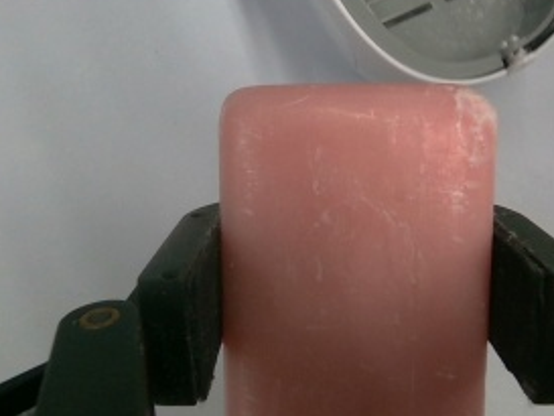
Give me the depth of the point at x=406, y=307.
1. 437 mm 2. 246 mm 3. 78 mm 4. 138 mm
3.
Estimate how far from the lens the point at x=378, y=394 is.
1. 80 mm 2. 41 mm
1.
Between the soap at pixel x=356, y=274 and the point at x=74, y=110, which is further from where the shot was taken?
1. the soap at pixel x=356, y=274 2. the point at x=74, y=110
2.
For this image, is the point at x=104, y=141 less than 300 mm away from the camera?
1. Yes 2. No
1.
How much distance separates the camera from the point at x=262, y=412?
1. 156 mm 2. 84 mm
2.
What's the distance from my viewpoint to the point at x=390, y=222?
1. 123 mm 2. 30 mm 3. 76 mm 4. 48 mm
3.
